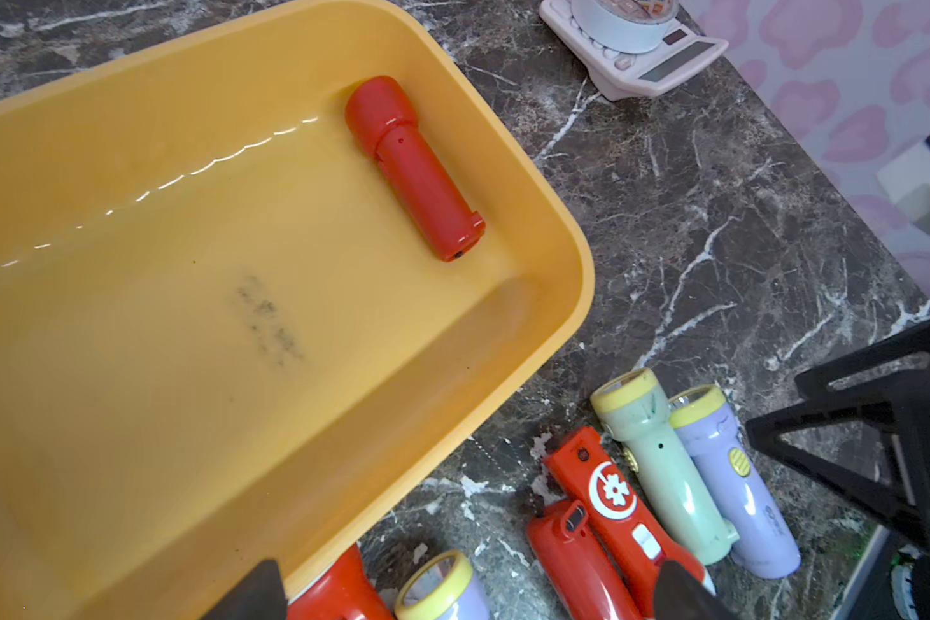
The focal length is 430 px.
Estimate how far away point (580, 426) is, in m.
0.30
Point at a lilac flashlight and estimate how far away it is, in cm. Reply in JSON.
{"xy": [704, 421], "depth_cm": 28.1}
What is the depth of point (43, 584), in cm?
21.1
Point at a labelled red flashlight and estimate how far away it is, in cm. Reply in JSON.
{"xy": [381, 116], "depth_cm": 28.8}
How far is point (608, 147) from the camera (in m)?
0.38
